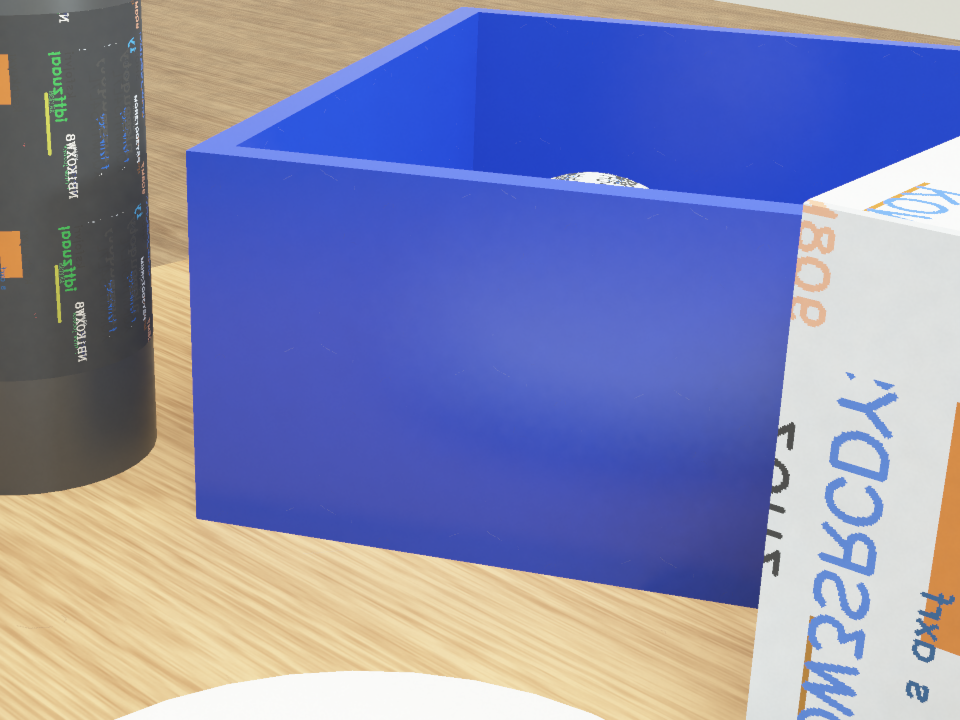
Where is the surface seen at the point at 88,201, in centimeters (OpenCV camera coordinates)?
(-12.2, -5.0, 50.8)

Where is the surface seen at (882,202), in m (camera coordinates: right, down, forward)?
(0.081, -0.032, 0.328)

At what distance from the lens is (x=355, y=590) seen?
1.573ft

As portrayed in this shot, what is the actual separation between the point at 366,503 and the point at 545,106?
297 mm

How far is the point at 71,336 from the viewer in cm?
51.8

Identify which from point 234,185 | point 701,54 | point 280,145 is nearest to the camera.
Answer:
point 234,185

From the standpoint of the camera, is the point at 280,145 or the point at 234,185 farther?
the point at 280,145

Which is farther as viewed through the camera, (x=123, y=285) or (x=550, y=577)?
(x=123, y=285)

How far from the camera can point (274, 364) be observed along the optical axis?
1.616 feet

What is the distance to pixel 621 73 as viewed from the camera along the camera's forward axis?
28.65 inches

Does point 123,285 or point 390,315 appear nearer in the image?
point 390,315

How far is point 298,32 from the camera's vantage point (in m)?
5.00

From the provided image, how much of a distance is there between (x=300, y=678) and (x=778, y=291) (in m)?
0.16

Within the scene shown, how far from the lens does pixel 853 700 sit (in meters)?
0.35

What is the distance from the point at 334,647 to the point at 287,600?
0.097ft

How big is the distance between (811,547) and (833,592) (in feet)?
0.04

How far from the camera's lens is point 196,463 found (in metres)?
0.51

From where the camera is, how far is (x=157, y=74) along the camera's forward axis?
4.32m

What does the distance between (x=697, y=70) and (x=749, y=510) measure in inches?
11.96

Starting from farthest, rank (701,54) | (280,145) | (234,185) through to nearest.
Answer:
(701,54), (280,145), (234,185)

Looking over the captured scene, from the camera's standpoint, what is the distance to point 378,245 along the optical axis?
47.0cm

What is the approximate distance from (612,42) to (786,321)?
30.8cm

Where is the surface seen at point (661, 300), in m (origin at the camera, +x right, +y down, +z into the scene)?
(0.051, -0.017, 0.454)
